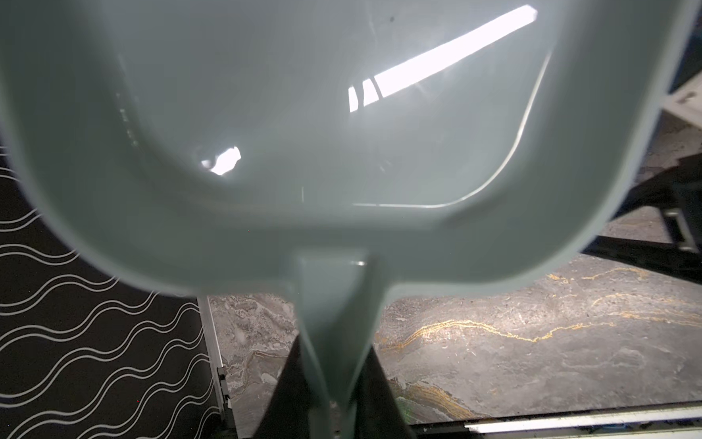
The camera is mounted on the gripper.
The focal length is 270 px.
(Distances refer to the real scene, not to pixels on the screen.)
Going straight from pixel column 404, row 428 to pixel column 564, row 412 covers 350 millimeters.
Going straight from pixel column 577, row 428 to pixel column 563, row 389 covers 38 millimeters.
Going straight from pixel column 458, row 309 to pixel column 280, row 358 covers 251 millimeters.
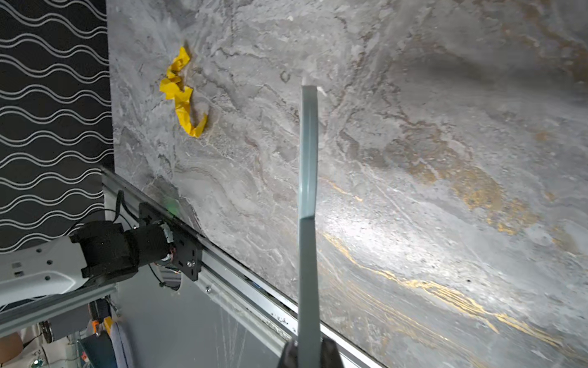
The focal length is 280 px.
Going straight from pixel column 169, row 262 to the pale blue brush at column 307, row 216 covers 477 millimeters.
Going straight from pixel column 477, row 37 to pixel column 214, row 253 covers 416 millimeters.
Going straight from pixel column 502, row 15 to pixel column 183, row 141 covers 426 millimeters.
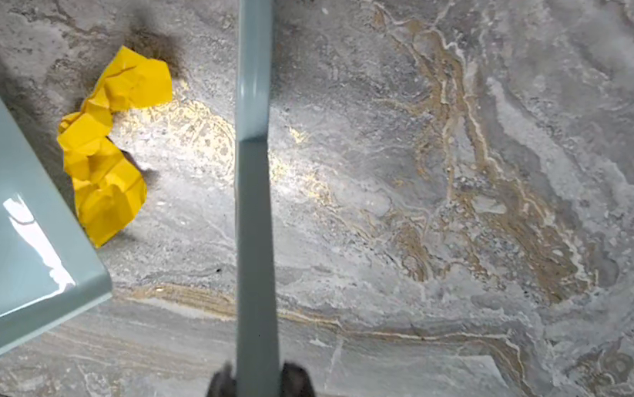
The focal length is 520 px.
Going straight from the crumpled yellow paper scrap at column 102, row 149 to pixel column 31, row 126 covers 38 millimeters.
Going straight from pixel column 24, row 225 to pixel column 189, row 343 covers 109 millimeters.
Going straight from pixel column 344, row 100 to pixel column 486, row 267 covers 107 millimeters.
